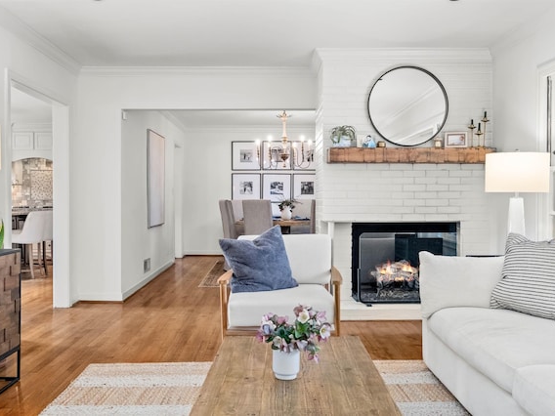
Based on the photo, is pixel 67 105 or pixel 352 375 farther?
pixel 67 105

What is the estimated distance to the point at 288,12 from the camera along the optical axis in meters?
3.71

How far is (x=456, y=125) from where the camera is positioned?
15.6ft

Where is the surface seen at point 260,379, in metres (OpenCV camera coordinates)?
(-0.07, 0.68, 1.99)

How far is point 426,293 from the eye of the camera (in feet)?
10.1

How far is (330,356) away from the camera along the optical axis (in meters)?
2.26

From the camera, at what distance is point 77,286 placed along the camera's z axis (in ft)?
17.4

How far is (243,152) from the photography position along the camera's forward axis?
367 inches

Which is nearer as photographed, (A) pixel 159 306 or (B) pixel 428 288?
(B) pixel 428 288

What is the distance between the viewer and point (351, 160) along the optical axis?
4550 mm

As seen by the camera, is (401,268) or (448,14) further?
(401,268)

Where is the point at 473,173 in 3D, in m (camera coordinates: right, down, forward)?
(1.81, -0.32, 4.72)

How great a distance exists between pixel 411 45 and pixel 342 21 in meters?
0.95

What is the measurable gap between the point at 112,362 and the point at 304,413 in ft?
6.85

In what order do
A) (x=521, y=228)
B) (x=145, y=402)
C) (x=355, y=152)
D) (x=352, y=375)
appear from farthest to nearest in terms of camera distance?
(x=355, y=152) → (x=521, y=228) → (x=145, y=402) → (x=352, y=375)

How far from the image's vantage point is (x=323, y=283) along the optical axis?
377 centimetres

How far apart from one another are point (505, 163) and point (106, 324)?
348 centimetres

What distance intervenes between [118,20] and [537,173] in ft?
10.7

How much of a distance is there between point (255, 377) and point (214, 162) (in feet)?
24.8

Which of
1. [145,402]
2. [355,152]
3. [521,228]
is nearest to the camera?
[145,402]

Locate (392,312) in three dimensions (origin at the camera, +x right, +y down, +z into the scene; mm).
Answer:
(1045, 947, 4622)

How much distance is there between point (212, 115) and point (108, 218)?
10.9 feet

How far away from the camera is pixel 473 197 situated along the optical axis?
15.5 feet
